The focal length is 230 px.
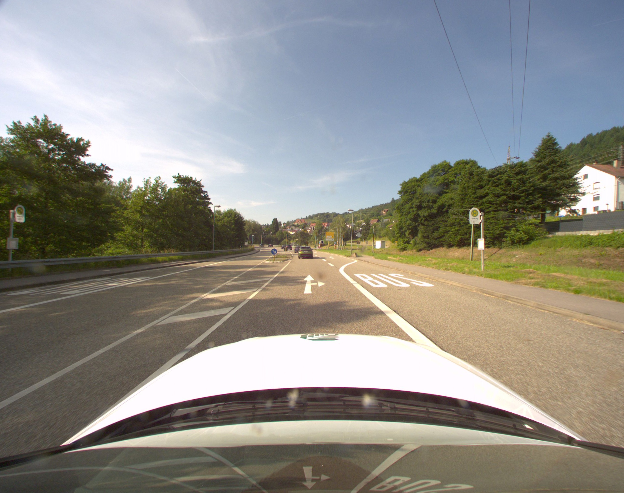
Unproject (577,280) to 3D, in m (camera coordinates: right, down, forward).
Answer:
(8.42, 1.11, 7.52)

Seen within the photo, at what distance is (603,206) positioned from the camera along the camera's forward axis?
49.1m

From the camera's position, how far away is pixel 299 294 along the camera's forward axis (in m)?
7.71

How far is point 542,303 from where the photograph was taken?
565cm

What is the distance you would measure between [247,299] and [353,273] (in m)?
7.65

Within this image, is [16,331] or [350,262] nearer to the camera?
[16,331]

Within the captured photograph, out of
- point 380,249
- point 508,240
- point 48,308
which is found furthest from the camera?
point 380,249

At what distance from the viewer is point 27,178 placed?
12981 millimetres

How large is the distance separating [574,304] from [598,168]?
72958 mm

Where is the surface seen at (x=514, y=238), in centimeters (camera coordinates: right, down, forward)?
(2892, -92, 3412)

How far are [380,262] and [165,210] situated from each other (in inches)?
928

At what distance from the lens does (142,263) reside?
58.8 feet

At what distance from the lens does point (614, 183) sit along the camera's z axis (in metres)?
47.5

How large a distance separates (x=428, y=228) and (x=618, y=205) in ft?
125

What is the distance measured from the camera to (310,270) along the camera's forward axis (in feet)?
48.7

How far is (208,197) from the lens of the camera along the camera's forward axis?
122ft

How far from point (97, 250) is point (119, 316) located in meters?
16.6

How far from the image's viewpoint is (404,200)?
5612 centimetres

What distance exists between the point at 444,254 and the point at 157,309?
46500 millimetres

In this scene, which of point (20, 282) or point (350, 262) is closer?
point (20, 282)

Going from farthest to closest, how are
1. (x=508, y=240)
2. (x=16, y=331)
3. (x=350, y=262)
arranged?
(x=508, y=240)
(x=350, y=262)
(x=16, y=331)

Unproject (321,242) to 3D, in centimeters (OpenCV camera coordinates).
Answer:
(129, -78, 6531)

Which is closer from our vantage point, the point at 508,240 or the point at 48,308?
the point at 48,308
